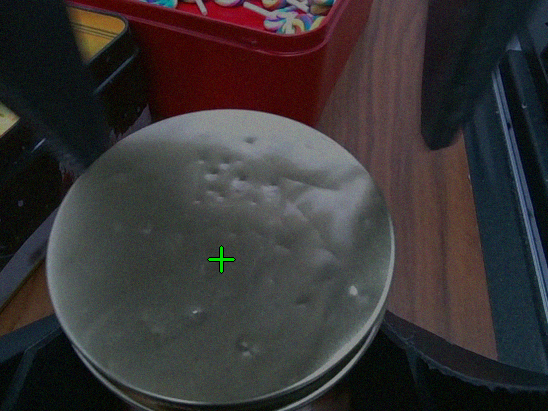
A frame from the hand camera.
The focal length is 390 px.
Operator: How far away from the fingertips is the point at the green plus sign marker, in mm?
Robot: roughly 65 mm
